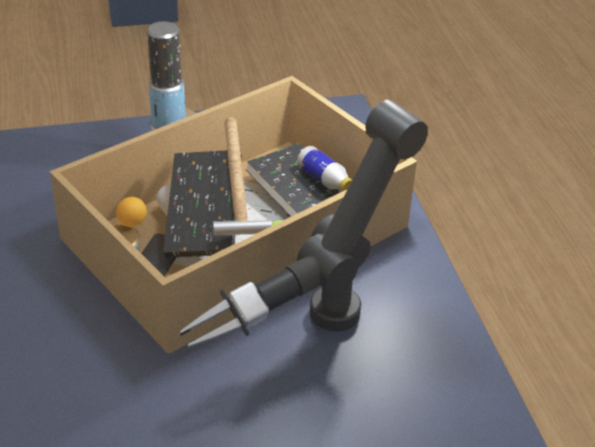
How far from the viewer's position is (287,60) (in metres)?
3.865

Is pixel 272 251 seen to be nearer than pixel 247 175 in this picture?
Yes

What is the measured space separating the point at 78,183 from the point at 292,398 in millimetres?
619

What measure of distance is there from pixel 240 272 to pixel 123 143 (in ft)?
1.313

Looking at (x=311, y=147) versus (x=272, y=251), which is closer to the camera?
(x=272, y=251)

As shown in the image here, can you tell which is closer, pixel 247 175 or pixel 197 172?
pixel 197 172

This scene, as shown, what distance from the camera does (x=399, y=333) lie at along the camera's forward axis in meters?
1.836

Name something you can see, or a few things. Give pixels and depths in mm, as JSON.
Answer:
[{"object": "can", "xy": [164, 54], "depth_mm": 2000}, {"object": "box", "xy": [198, 204], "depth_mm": 1950}]

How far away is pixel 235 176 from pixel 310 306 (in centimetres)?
30.3

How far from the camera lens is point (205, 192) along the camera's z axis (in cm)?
196.1

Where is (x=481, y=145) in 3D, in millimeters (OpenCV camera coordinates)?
(645, -273, 3462)

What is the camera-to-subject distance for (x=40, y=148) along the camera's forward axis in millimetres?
2249

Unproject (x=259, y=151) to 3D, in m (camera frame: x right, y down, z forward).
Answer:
(-0.086, -0.164, 2.247)

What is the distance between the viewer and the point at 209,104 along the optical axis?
3.607 meters

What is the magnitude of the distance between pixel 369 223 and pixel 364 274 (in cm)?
10.2

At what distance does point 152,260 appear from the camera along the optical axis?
195.3cm

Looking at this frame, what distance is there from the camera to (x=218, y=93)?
3.667 meters

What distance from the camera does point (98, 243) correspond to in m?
1.845
